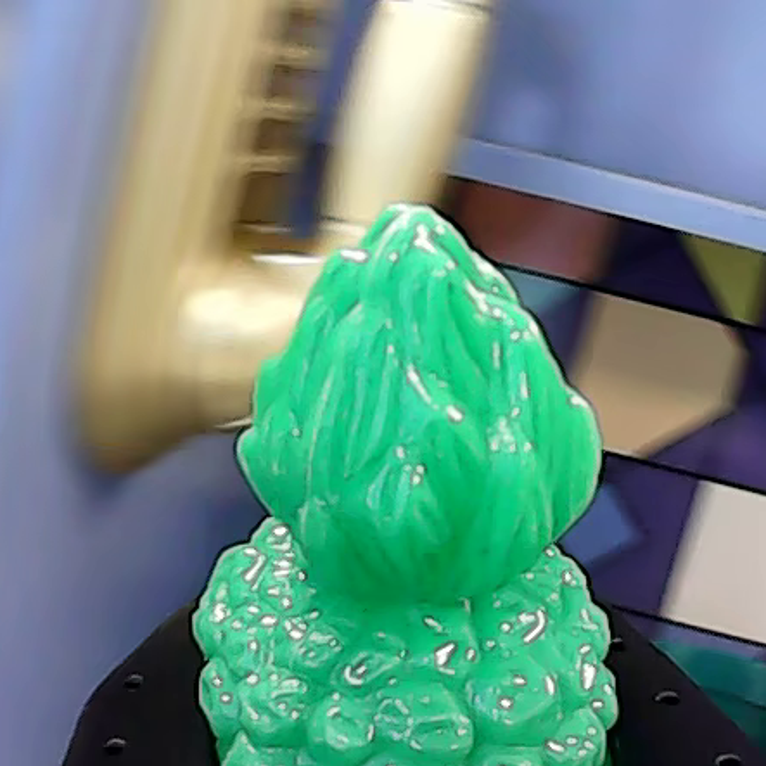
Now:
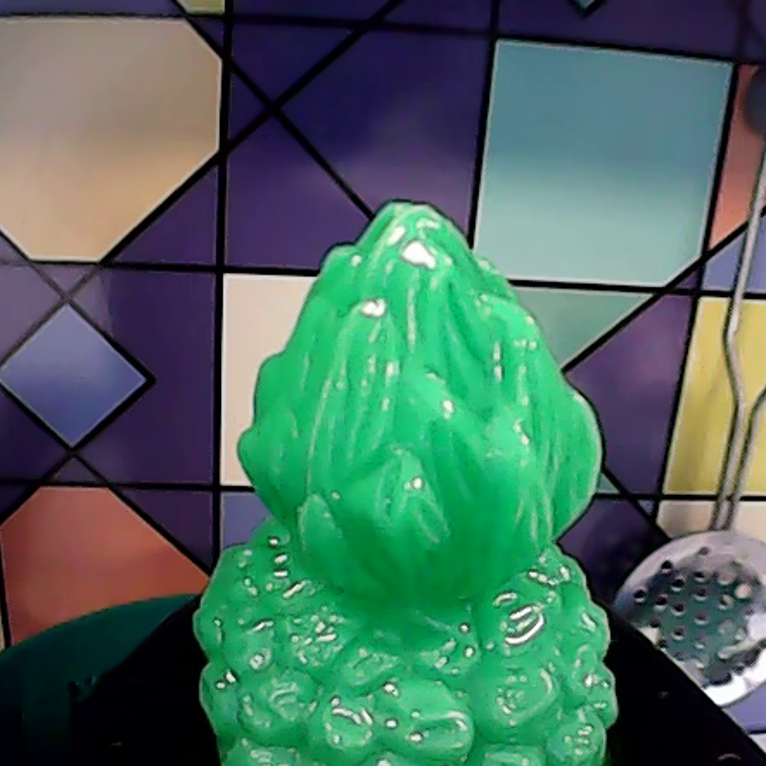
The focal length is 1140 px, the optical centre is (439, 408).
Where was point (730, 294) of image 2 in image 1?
out of view
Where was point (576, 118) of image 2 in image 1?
out of view
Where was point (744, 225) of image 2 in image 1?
out of view
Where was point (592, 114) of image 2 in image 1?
out of view
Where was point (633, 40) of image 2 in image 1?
out of view
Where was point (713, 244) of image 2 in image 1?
out of view
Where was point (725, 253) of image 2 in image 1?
out of view
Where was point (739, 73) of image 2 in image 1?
out of view
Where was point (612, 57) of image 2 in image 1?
out of view
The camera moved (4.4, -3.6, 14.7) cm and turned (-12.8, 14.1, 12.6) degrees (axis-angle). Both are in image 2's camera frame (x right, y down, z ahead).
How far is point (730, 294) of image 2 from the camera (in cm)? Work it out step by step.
In image 1: out of view, so can't triangulate
Depth ≈ 27.4 cm
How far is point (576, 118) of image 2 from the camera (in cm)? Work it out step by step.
In image 1: out of view, so can't triangulate
Depth ≈ 25.1 cm
